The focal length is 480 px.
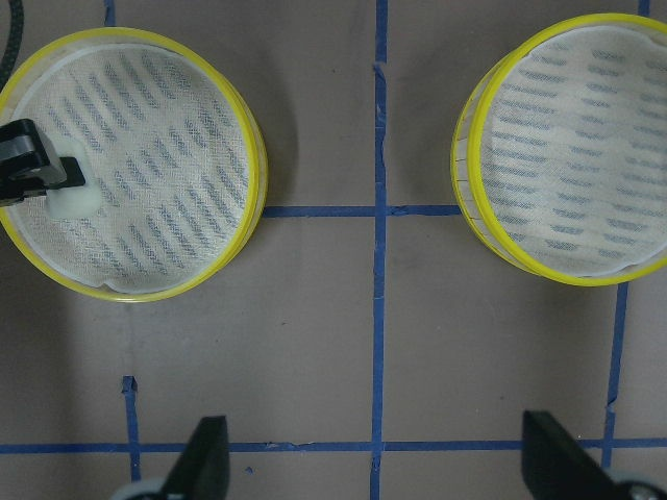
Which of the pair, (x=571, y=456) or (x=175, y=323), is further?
(x=175, y=323)

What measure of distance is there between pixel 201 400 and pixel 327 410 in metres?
0.13

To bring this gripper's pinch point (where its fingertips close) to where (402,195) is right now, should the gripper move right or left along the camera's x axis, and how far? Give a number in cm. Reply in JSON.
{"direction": "right", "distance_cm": 5.2}

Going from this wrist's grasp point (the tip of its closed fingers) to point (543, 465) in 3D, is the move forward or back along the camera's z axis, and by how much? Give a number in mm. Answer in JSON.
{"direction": "back", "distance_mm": 30}

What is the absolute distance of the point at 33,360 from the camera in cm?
47.6

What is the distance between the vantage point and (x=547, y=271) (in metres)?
0.40

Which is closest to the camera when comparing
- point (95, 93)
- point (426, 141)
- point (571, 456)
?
point (571, 456)

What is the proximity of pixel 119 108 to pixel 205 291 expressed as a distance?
0.587ft

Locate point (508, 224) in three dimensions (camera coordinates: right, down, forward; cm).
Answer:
(15.5, -2.3, 43.5)

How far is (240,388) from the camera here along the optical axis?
1.584 feet

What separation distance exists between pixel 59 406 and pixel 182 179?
0.882 ft

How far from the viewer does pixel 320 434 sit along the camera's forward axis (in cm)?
49.1

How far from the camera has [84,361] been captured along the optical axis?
0.48 meters

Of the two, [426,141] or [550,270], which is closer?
[550,270]

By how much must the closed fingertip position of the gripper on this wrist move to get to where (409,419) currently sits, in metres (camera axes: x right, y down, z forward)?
(0.062, 0.113, 0.329)

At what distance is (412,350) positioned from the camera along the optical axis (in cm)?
47.9

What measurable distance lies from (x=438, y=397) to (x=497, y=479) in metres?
0.11

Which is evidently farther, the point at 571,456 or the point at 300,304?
the point at 300,304

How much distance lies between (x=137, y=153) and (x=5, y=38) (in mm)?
167

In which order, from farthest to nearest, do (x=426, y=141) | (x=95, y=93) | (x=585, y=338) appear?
(x=585, y=338) > (x=426, y=141) > (x=95, y=93)

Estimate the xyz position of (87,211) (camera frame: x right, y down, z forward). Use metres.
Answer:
(-0.189, -0.029, 0.369)

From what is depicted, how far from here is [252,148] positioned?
1.278 ft

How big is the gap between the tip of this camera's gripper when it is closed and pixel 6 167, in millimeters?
266

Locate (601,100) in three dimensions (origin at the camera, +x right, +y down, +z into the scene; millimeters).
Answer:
(233, -131, 423)

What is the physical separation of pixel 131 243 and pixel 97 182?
5.8cm

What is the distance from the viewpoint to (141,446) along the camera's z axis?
0.49 meters

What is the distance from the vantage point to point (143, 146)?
41.4 cm
